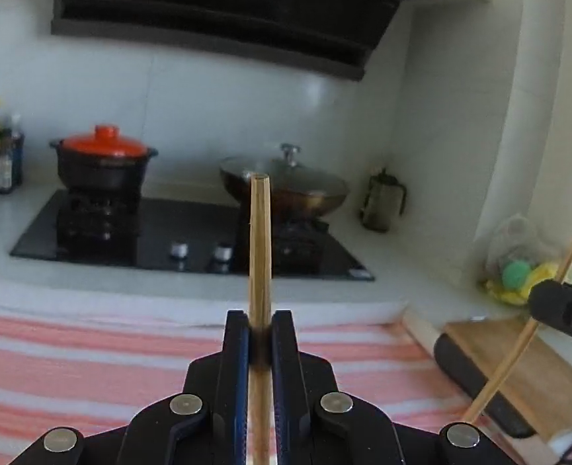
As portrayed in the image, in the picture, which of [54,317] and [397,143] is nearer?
[54,317]

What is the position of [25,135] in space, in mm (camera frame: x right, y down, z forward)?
(-731, -272, 959)

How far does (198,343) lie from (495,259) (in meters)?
0.711

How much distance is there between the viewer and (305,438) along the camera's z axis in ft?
0.245

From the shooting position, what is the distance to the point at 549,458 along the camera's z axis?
1.378 feet

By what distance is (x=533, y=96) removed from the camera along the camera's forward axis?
84.5cm

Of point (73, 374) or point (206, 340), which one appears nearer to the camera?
point (73, 374)

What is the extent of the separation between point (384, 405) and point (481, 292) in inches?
20.03

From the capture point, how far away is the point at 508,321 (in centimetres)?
76.3

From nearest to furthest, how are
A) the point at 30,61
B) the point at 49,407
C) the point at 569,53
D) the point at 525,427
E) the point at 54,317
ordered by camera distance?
the point at 49,407
the point at 525,427
the point at 54,317
the point at 569,53
the point at 30,61

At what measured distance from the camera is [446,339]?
0.683 meters

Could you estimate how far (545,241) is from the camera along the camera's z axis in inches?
35.26

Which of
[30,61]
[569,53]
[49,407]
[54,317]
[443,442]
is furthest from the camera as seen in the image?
[30,61]

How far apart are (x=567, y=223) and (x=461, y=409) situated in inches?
22.56

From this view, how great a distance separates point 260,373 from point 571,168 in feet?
3.407

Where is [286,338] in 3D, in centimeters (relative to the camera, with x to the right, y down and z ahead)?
(0.0, 2.8, 10.6)

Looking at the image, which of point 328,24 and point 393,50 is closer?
point 328,24

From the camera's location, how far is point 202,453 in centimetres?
7.1

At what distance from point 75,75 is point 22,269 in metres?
0.627

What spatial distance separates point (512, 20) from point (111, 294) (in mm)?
1057

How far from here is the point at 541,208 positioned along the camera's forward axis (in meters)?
0.921

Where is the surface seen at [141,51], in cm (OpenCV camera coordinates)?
(-39.3, -49.9, 99.6)

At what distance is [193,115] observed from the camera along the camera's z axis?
1107 millimetres
